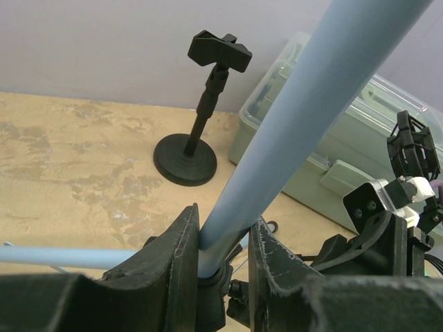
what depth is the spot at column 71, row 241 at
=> ~0.377 meters
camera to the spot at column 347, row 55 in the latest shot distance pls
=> ~0.068 meters
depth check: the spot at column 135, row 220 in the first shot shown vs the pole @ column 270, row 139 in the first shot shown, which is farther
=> the spot at column 135, row 220 in the first shot shown
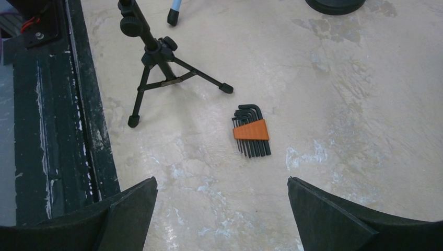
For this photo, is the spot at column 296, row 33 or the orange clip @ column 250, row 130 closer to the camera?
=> the orange clip @ column 250, row 130
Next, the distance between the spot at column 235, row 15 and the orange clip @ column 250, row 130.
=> ~0.236 meters
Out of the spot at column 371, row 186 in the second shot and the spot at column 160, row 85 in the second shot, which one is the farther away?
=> the spot at column 160, row 85 in the second shot
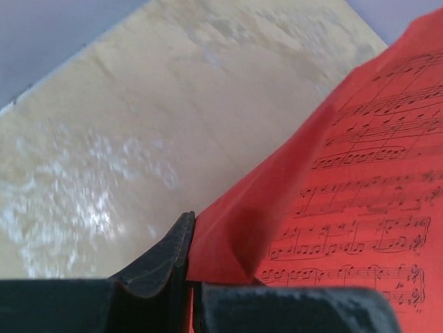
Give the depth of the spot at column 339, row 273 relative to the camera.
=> ~0.210 meters
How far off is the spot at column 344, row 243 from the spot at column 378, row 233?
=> ~0.023 meters
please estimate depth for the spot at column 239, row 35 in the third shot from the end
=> ~0.539 meters
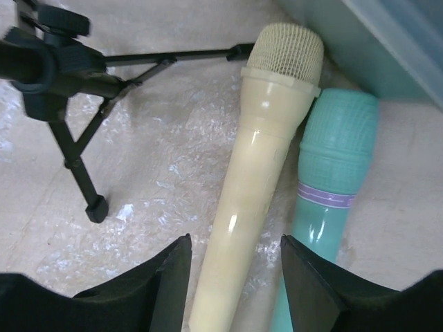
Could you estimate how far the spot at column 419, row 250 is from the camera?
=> ~0.215 meters
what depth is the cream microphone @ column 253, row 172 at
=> ~0.186 meters
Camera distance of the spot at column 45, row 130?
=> ~0.235 meters
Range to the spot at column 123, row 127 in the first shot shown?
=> ~0.530 meters
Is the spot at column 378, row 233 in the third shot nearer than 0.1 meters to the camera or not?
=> no
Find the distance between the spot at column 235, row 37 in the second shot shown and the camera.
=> ~0.403 meters
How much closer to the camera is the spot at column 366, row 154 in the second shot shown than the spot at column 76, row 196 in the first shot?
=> 0.112 meters
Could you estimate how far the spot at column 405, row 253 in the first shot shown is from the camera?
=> ~0.191 meters
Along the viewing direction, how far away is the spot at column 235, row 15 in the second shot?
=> ~0.421 meters
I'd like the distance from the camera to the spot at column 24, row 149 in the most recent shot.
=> ~0.240 meters
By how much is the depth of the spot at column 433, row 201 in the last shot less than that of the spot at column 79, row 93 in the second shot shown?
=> 0.192 meters
